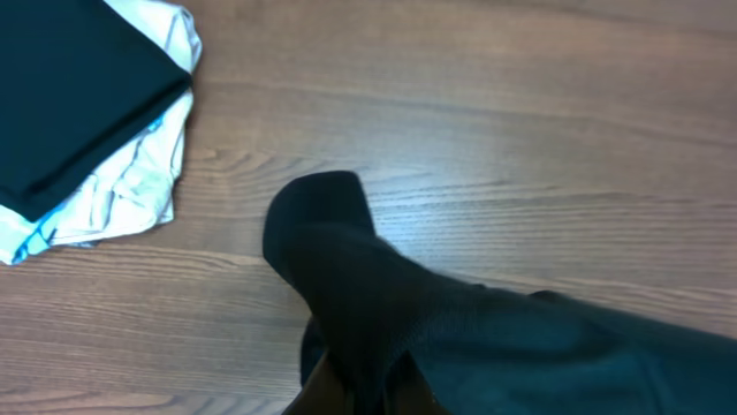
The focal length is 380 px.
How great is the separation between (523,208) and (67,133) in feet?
1.638

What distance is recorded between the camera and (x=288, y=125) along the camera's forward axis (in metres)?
0.465

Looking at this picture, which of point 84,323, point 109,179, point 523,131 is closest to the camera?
point 109,179

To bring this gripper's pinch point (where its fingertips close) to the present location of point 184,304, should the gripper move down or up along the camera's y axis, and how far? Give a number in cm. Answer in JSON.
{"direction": "down", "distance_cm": 7.6}

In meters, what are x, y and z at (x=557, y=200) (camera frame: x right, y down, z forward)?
(0.248, -0.012, 0.492)

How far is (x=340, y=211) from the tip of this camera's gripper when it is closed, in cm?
35.0

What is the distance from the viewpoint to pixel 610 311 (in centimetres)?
46.9

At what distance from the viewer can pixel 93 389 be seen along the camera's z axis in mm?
404

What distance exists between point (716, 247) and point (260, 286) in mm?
610

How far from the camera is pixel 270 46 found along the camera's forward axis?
1.554 feet

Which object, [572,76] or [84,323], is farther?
[572,76]

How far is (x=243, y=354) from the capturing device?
1.398 ft

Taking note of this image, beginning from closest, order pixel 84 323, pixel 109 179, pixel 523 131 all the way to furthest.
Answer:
1. pixel 109 179
2. pixel 84 323
3. pixel 523 131

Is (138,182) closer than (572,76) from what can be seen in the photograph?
Yes

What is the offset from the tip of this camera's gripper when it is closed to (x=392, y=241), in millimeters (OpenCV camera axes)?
(28, 7, 367)

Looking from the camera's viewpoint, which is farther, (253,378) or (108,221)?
(253,378)

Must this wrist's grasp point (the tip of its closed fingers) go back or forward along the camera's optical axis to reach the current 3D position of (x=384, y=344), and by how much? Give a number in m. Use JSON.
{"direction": "back", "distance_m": 0.017}

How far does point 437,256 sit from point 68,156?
0.393 meters

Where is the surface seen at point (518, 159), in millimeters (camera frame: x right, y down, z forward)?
(196, -65, 493)

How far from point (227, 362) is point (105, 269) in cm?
17.4

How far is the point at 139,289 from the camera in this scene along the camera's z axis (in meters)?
0.421

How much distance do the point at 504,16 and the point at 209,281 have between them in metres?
0.519

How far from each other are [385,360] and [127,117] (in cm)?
38.5

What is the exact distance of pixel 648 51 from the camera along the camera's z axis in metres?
0.535

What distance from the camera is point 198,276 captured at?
431 millimetres

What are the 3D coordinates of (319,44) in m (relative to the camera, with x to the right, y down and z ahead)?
(-0.066, -0.212, 0.481)

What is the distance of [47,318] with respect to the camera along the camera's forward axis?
0.408 meters
